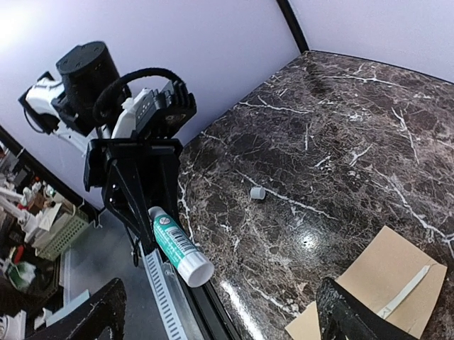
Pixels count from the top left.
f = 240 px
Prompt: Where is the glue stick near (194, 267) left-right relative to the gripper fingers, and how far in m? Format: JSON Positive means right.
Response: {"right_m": -0.018}

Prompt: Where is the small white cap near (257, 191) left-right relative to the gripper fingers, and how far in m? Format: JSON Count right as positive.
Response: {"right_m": 0.071}

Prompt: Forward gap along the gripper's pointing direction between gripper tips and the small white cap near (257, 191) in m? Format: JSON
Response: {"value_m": 0.347}

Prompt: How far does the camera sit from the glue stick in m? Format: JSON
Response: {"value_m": 0.157}

